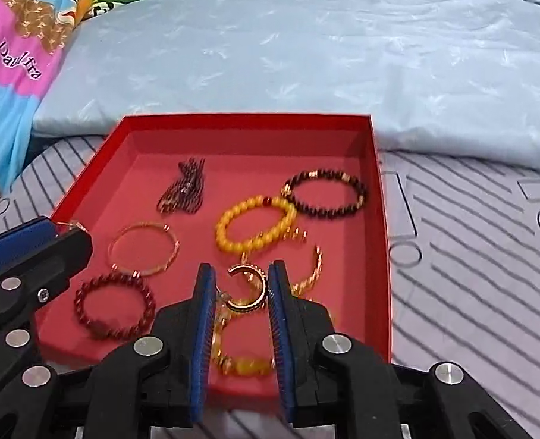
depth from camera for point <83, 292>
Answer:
25.2 cm.
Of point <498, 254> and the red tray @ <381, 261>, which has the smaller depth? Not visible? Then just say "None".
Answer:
The red tray @ <381, 261>.
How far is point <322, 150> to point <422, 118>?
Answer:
10.3 cm.
